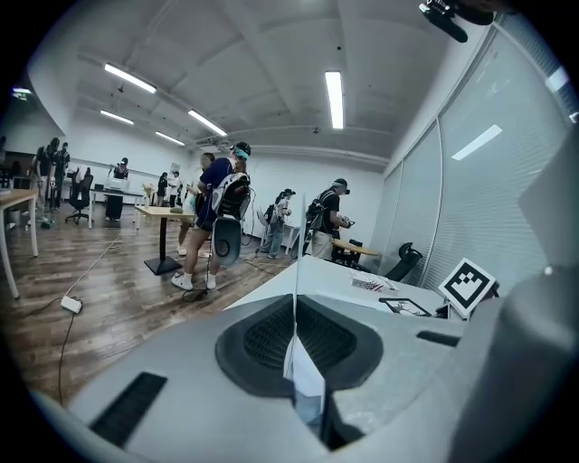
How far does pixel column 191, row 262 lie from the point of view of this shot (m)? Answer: About 1.20 metres.
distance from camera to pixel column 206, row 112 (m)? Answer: I'd estimate 2.91 metres.
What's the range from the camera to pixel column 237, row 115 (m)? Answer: 3.09 metres.
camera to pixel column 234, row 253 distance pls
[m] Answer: 1.26 metres or so.
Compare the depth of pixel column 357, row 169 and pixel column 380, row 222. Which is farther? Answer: Pixel column 357, row 169, I'd say.
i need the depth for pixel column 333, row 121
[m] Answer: It's 2.06 metres away.
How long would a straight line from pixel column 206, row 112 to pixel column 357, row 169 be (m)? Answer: About 4.64 metres apart.
